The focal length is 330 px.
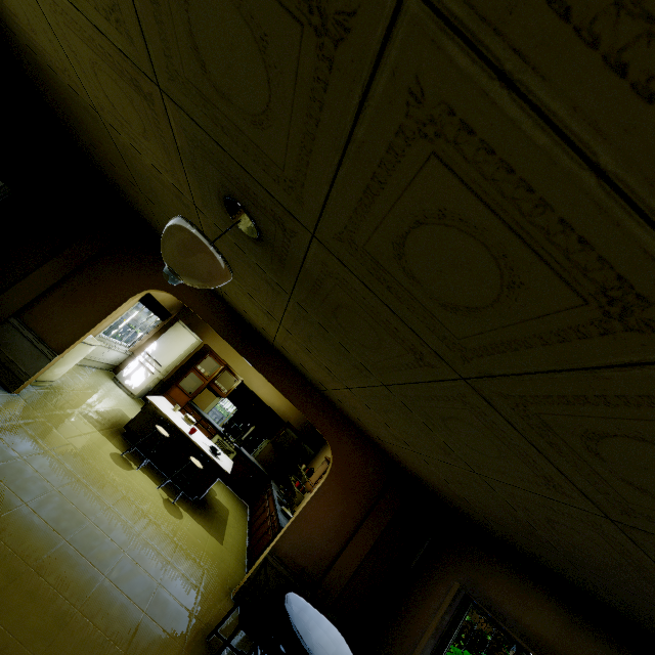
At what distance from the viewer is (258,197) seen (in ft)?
5.47

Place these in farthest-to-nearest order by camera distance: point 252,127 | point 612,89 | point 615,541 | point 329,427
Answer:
1. point 329,427
2. point 615,541
3. point 252,127
4. point 612,89

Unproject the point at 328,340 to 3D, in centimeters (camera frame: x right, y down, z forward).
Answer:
(0, 11, 270)

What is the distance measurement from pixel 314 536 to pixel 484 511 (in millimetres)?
2603

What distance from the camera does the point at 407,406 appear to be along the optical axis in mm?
2525

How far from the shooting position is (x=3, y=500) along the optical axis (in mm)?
2883

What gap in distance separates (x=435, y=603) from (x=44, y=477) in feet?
16.1

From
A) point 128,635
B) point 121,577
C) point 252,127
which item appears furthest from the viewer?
point 121,577

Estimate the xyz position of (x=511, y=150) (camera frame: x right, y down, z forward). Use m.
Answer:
(0.39, -0.38, 0.70)

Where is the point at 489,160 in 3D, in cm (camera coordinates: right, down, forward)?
(37, -38, 74)

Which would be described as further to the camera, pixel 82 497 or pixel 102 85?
pixel 82 497

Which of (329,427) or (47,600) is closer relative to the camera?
(47,600)

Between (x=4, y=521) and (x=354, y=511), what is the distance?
4017 mm

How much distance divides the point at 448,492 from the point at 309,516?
6.93 feet

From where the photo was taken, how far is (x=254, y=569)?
4535 mm

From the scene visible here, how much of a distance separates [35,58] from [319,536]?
238 inches

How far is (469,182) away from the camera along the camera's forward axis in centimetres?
82

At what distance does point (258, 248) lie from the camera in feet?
7.30

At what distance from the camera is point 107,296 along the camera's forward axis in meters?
4.84

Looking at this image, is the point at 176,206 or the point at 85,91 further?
the point at 176,206

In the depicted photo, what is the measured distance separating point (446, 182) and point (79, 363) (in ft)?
28.9

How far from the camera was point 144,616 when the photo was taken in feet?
9.96

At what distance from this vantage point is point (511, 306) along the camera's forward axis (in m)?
1.02
